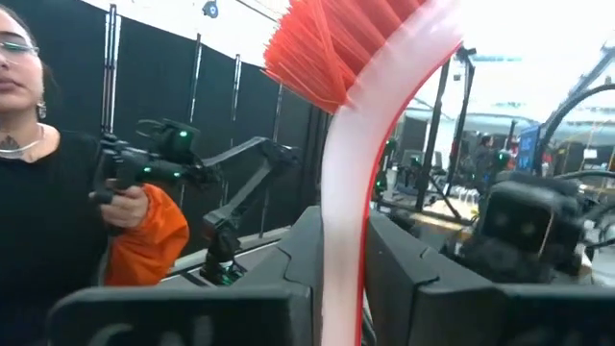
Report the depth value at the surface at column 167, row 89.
206 centimetres
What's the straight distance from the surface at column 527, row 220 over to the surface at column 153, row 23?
222 centimetres
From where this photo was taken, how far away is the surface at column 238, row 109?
265 centimetres
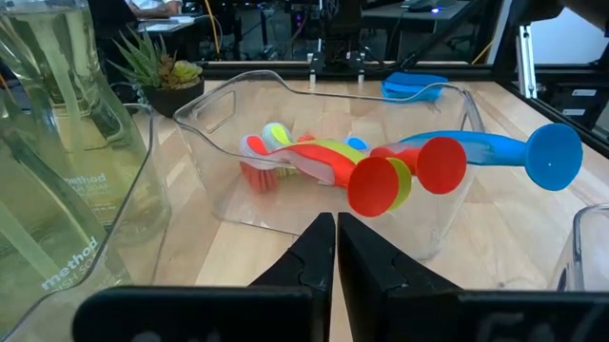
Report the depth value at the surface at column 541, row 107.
54 centimetres
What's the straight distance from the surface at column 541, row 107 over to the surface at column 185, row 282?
63 centimetres
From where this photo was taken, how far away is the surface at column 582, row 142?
44 centimetres
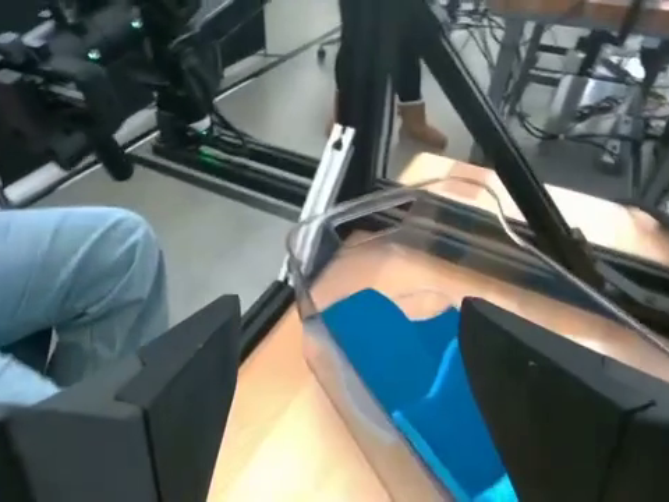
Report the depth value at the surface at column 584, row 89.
241 centimetres
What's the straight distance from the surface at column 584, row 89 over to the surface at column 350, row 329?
258 centimetres
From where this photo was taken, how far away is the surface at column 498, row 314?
9 centimetres
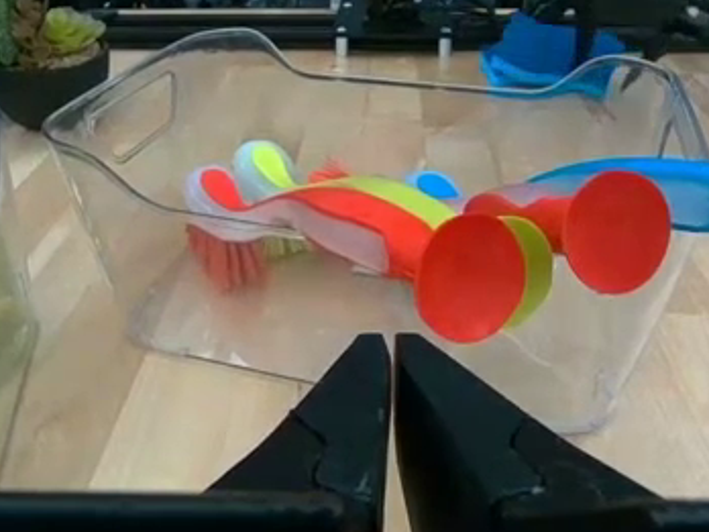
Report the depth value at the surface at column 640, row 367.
30 centimetres
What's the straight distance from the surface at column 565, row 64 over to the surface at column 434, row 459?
56 centimetres
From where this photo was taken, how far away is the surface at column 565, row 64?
58 centimetres
